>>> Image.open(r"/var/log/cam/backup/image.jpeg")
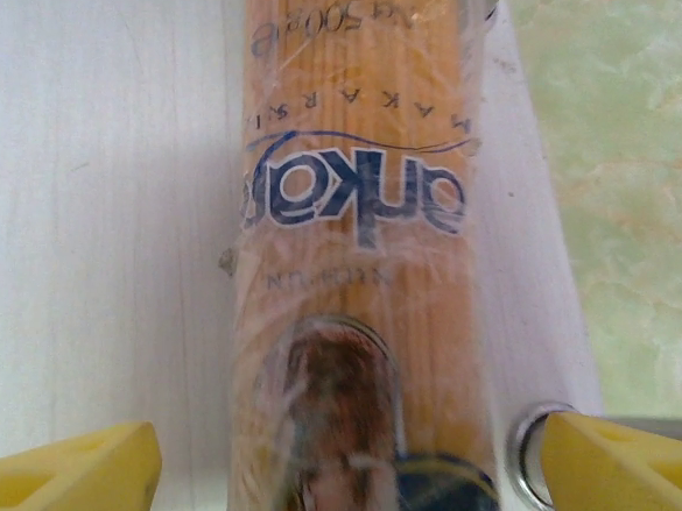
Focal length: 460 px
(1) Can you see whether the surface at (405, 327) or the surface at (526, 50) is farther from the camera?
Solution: the surface at (526, 50)
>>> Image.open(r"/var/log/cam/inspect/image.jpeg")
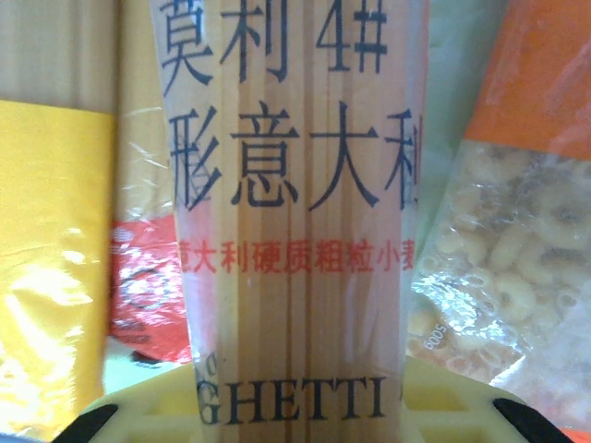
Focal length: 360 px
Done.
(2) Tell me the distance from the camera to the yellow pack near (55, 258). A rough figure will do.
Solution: approximately 148mm
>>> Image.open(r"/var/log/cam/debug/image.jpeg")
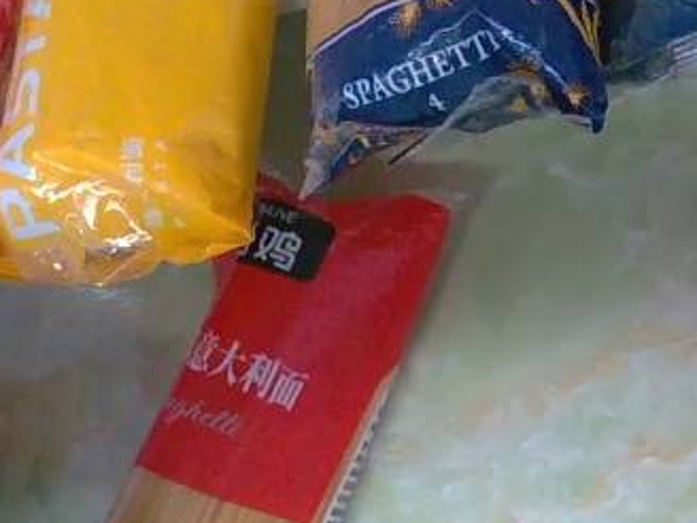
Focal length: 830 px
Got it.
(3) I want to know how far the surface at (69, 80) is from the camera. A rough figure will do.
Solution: approximately 234mm
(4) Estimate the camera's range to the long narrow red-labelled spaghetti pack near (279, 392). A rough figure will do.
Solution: approximately 257mm
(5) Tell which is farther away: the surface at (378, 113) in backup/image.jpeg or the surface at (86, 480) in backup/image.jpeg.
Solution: the surface at (378, 113) in backup/image.jpeg
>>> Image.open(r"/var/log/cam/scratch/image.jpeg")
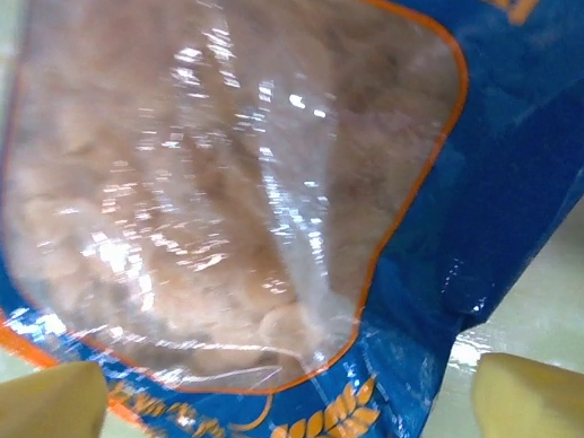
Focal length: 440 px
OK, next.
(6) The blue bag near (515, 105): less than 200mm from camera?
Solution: yep
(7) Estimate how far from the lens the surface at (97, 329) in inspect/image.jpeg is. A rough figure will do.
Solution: approximately 163mm
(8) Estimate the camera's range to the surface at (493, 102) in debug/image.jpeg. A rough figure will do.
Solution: approximately 190mm
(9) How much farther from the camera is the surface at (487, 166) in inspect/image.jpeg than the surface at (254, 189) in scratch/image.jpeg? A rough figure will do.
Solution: 45mm
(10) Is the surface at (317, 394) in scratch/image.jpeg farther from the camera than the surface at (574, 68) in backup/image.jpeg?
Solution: nope
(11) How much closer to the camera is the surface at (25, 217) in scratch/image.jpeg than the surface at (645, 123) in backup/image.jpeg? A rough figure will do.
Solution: 117mm
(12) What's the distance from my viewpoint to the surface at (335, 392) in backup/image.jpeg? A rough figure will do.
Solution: approximately 88mm
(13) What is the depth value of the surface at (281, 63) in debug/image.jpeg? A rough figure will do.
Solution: approximately 322mm
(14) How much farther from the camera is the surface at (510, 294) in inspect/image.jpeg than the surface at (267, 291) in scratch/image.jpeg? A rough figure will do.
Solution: 38mm
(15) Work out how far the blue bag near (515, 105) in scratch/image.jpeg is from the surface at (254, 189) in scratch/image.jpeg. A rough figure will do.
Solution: approximately 56mm
